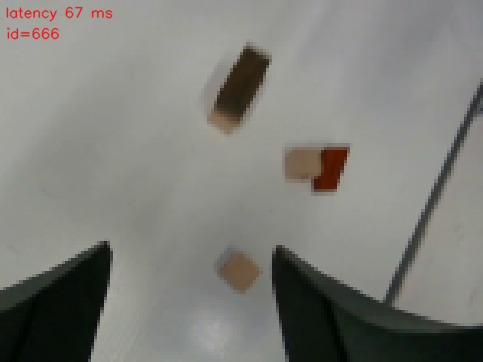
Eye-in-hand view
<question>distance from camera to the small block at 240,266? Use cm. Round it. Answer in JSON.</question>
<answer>{"result_cm": 34}</answer>
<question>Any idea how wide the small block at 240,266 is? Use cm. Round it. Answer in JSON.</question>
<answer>{"result_cm": 3}</answer>
